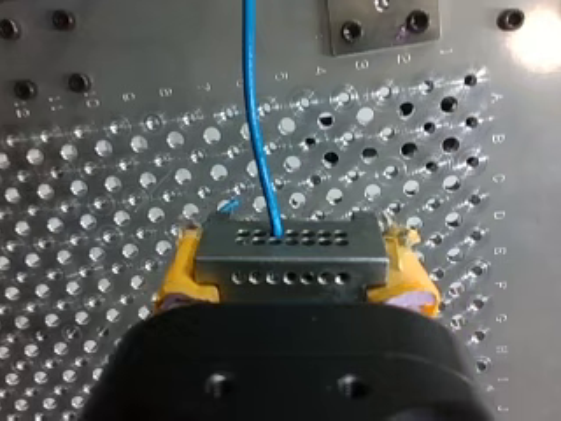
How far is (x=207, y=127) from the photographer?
27.6 cm

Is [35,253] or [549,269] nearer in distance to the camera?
[549,269]

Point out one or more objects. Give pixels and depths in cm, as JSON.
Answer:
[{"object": "connector", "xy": [286, 246], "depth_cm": 12.1}]

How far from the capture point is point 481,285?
0.28 m

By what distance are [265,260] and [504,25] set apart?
0.19m

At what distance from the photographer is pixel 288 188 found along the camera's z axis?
281mm

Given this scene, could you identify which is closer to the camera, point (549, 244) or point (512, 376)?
point (549, 244)

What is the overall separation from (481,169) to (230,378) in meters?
0.22

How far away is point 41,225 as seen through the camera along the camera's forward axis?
1.003ft

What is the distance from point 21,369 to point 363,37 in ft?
0.95

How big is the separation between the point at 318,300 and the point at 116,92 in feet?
0.65

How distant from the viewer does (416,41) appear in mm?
245

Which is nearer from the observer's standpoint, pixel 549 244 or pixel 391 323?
pixel 391 323

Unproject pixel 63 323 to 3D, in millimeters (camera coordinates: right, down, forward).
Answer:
(-133, 70, 325)

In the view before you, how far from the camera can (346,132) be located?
0.879 ft

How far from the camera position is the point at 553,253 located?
0.27m

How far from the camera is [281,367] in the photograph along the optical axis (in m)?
0.08

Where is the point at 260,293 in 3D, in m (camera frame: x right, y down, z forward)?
(-0.005, 0.019, 0.121)
